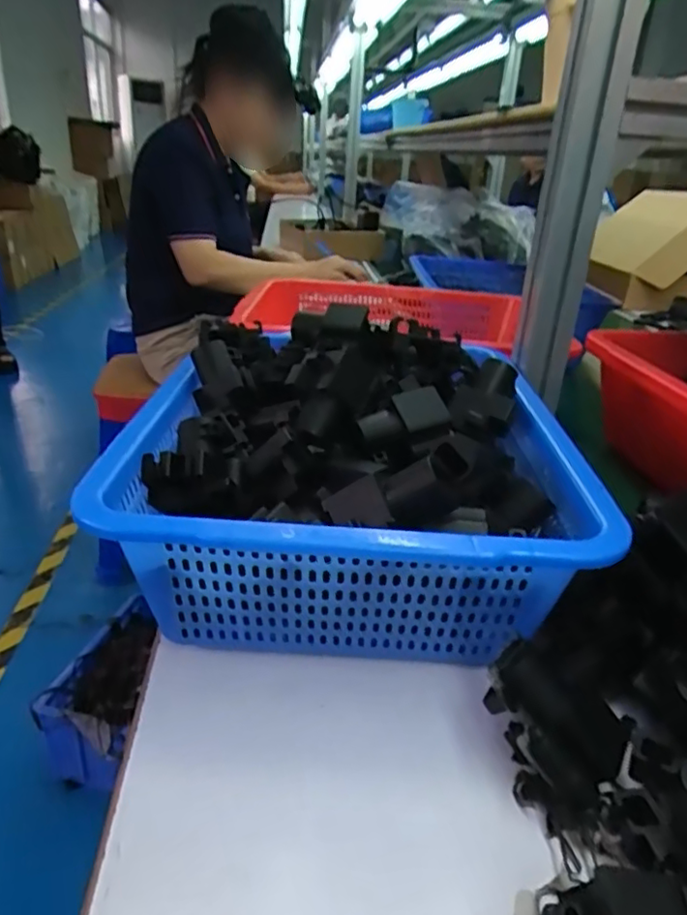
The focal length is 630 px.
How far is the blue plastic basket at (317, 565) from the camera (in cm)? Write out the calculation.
Edges: (71, 503), (632, 531)
True size ≈ 42.2 cm
Size in pixels = sqrt((632 - 71)^2 + (531 - 503)^2) = 562 px
Depth = focal length * true size / size in pixels = 630 * 42.2 / 562 = 47.3 cm
